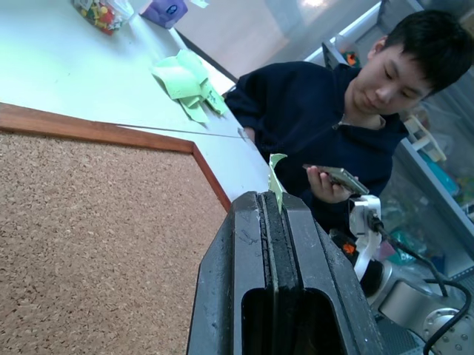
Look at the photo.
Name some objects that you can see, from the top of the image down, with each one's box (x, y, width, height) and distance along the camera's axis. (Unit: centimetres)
- green sticky note: [176, 50, 32, 34], 49.0 cm
- green sticky note: [152, 67, 49, 32], 42.8 cm
- green sticky note: [201, 79, 27, 36], 56.4 cm
- green sticky note: [179, 99, 30, 25], 45.4 cm
- cork board: [0, 132, 226, 223], 16.1 cm

